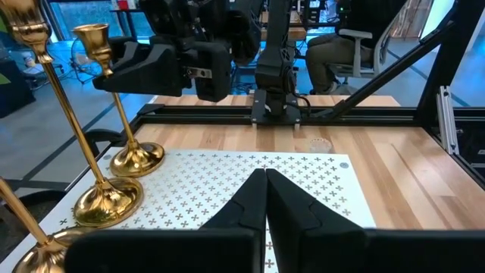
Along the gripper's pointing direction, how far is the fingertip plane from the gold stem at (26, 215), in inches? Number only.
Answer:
2.2
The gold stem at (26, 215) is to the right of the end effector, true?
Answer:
No
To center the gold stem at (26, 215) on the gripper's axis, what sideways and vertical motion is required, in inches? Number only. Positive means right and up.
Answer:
[-6.9, -2.4]
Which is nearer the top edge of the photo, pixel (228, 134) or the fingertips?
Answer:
Pixel (228, 134)
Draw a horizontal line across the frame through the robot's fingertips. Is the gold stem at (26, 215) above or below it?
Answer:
Below
